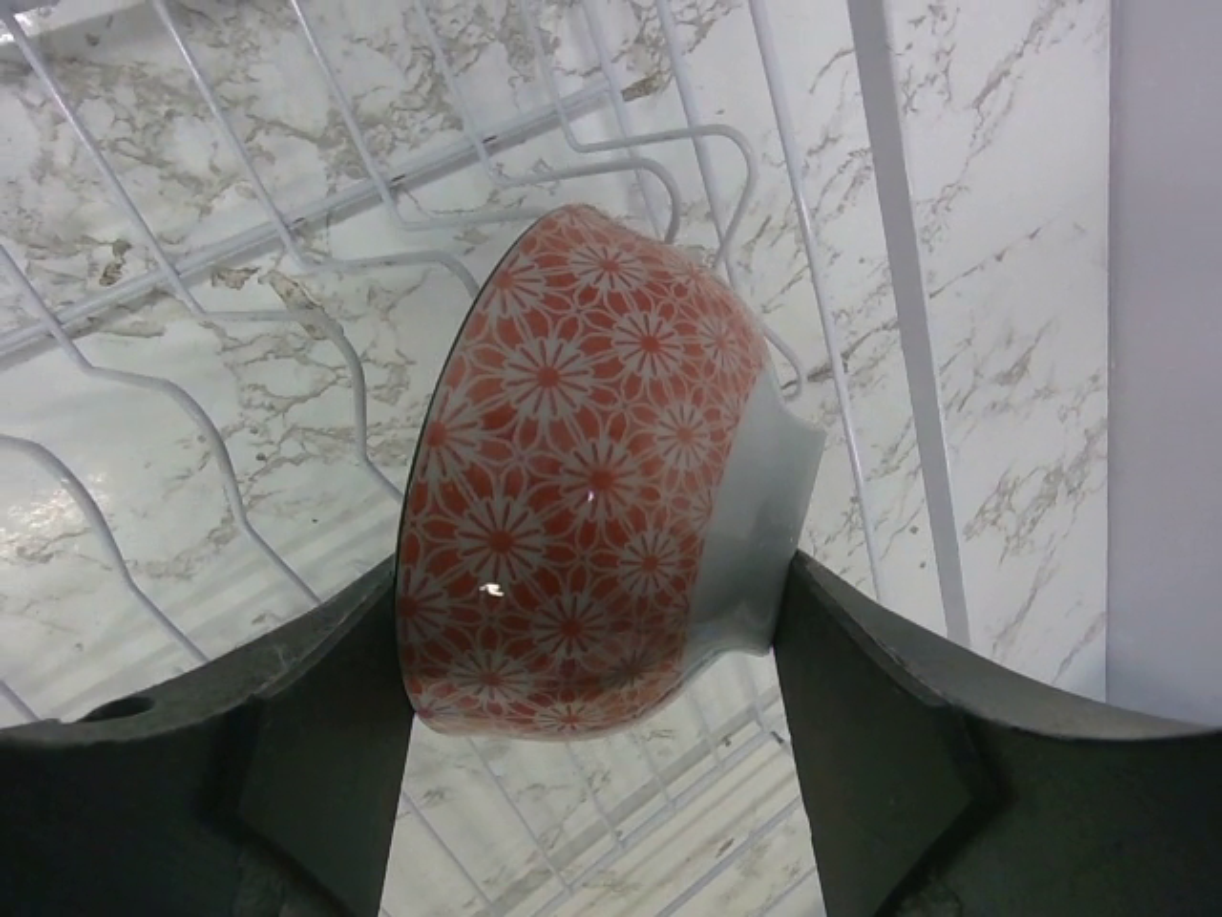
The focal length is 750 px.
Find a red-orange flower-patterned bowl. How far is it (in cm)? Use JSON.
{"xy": [575, 440], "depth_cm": 11.3}
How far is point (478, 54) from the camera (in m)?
0.231
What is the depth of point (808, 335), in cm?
32.9
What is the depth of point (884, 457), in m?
0.377
